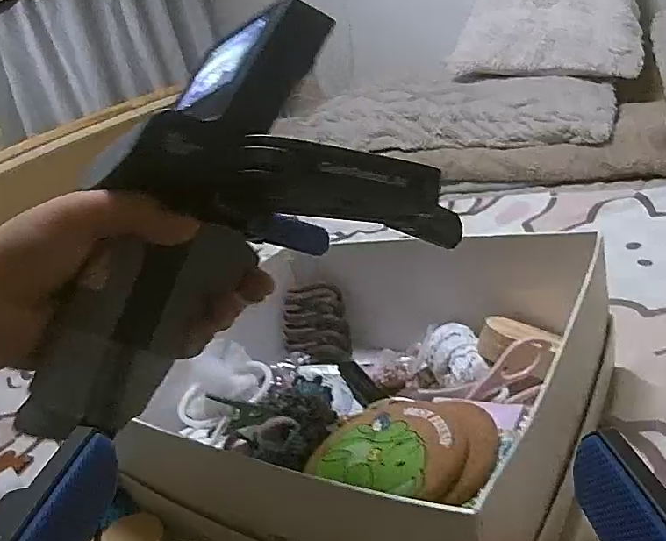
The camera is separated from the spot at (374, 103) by 41.5 inches.
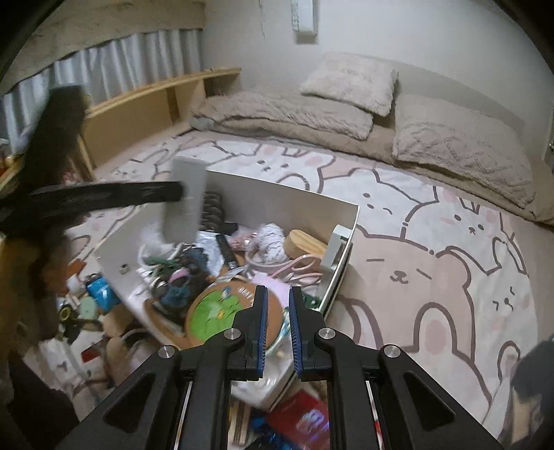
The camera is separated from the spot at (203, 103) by 35.3 inches.
